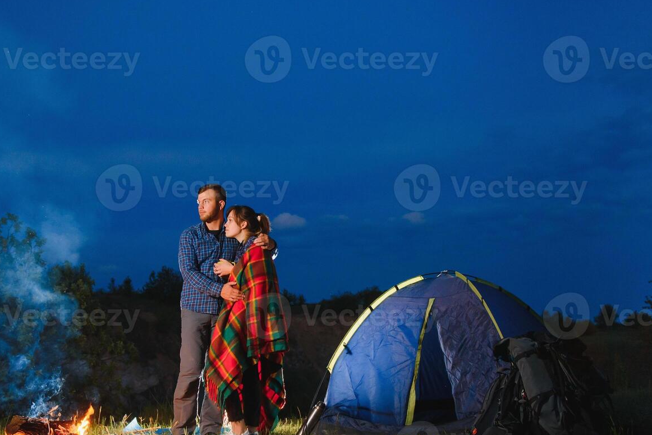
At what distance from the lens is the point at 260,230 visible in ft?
22.0

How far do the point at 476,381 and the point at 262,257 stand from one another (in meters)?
2.67

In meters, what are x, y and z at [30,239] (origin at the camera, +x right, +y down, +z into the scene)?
(-4.39, 0.33, 10.04)

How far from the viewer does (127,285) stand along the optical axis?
57.1 ft

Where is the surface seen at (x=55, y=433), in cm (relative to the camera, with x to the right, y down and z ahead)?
(-267, 214, 674)

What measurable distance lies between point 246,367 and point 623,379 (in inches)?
364

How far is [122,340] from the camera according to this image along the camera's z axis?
11.9 meters

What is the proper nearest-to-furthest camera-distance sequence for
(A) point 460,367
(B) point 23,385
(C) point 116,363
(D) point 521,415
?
(D) point 521,415
(A) point 460,367
(B) point 23,385
(C) point 116,363

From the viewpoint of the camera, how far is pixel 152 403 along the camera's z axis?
1325 centimetres

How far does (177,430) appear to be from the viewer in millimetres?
6733

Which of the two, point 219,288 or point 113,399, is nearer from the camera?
point 219,288

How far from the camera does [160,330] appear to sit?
617 inches

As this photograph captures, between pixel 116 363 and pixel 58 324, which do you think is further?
pixel 116 363

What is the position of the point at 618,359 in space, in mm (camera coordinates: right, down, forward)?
(6017, 2922, 14334)

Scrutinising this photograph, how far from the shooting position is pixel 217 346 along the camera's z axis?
651 centimetres

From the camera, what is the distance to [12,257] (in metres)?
10.00

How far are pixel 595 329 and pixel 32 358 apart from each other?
47.4ft

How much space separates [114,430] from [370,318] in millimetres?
3093

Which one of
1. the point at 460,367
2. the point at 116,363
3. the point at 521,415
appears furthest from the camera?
the point at 116,363

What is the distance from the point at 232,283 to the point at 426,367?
277cm

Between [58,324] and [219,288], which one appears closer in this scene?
[219,288]

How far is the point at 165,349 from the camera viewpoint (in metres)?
15.2

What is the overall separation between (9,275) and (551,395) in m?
7.73
